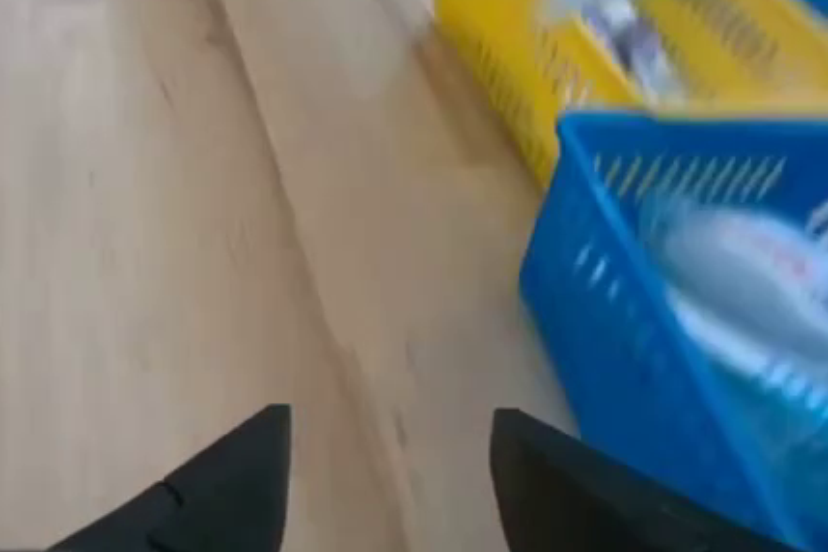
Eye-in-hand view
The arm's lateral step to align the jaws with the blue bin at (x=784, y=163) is 0.127 m to the right.
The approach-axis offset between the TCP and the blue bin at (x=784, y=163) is 0.104 m.
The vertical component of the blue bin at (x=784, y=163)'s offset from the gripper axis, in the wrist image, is 0.034 m up.
